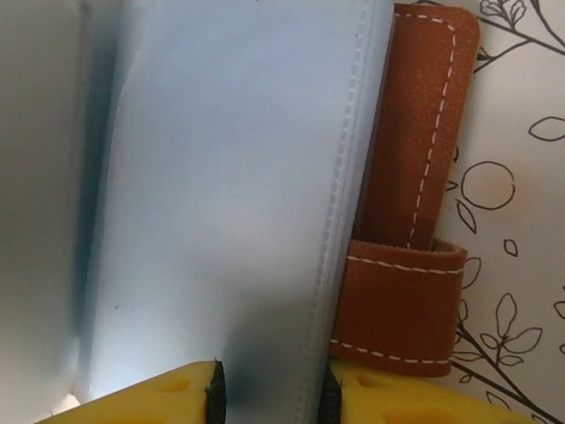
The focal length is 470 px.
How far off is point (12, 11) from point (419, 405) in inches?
3.63

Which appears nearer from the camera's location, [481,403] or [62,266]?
[481,403]

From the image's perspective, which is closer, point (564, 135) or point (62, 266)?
point (564, 135)

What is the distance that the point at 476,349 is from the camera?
88 mm

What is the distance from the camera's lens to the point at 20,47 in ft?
0.259

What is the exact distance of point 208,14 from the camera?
8.7cm

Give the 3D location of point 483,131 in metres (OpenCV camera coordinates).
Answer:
(0.036, -0.015, 0.085)

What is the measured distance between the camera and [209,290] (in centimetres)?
9.0

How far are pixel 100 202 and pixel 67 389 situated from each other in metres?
0.047

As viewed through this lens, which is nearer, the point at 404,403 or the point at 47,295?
the point at 404,403

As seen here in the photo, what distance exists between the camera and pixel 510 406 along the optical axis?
0.281 ft

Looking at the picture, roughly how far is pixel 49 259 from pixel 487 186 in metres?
0.089

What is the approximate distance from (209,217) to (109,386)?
49 mm

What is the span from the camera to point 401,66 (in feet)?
0.265

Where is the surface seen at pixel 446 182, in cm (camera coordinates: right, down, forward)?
(2.8, -0.5, 8.2)

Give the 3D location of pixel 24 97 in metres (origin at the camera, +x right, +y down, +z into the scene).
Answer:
(-0.046, -0.021, 0.082)

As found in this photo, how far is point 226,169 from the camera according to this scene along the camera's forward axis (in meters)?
0.087

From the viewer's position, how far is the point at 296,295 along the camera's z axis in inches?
3.23

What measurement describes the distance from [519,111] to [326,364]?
0.185 feet

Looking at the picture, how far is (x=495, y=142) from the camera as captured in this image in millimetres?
85

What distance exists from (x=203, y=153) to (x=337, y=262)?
0.033m
